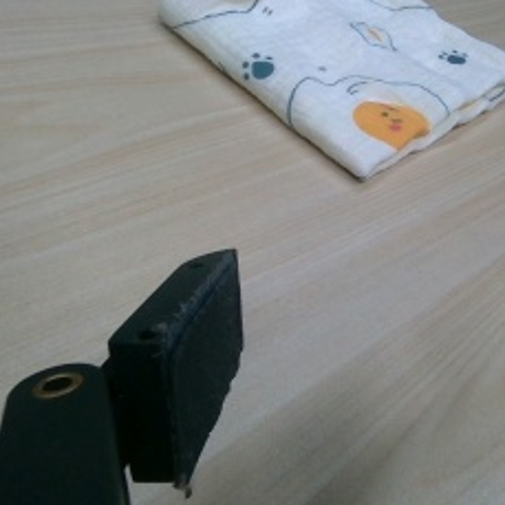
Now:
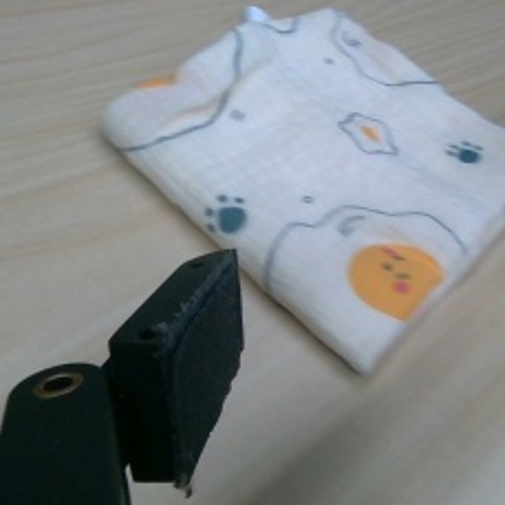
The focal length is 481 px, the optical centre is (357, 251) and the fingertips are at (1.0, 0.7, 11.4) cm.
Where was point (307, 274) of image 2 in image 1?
[322, 107]
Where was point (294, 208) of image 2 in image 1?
[312, 71]
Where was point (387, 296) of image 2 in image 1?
[383, 131]
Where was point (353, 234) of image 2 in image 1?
[358, 94]
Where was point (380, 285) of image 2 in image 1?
[378, 124]
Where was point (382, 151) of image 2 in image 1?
[384, 46]
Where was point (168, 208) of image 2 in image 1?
[211, 69]
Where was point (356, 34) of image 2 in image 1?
out of view
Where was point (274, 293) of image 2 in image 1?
[294, 122]
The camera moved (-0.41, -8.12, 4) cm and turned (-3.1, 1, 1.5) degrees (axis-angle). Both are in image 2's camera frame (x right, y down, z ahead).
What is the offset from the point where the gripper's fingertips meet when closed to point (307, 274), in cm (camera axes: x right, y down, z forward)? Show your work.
Match in image 1: (322, 107)
Lens distortion: small
With the camera's turn undone = (322, 107) rotated by (3.1, -1, -1.5) degrees = (309, 79)
Parallax in y = 79 - 274 = -195 px
Pixels from centre = 79 - 251 = -172 px
Depth = (focal length * move down - pixels from centre * move ahead) / parallax = (481 * (-8.12) - (-172) * 4) / (-195) = (-3905.72 - (-688)) / (-195) = -3217.72 / (-195) = 16.5 cm
Right of the camera = (x - centre x) * depth / focal length = (307 - 357) * 16.5 / 481 = -1.7 cm
Down from the camera = (y - centre y) * depth / focal length = (274 - 251) * 16.5 / 481 = 0.8 cm
From the fingertips = (right, down, depth) - fingertips = (-1.7, 0.8, 16.5) - (1.0, 0.7, 11.4) = (-2.7, 0.1, 5.1) cm
Between the fingers? no
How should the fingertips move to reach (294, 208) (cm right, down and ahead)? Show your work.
Match in image 1: (312, 71)
Lens distortion: small
With the camera's turn undone = (312, 71) rotated by (3.1, -1, -1.5) degrees = (297, 42)
Parallax in y = 42 - 208 = -166 px
Pixels from centre = 42 - 251 = -209 px
Depth = (focal length * move down - pixels from centre * move ahead) / parallax = (481 * (-8.12) - (-209) * 4) / (-166) = (-3905.72 - (-836)) / (-166) = -3069.72 / (-166) = 18.5 cm
Right of the camera = (x - centre x) * depth / focal length = (294 - 357) * 18.5 / 481 = -2.4 cm
Down from the camera = (y - centre y) * depth / focal length = (208 - 251) * 18.5 / 481 = -1.7 cm
From the fingertips = (right, down, depth) - fingertips = (-2.4, -1.7, 18.5) - (1.0, 0.7, 11.4) = (-3.4, -2.4, 7.1) cm
Between the fingers? no
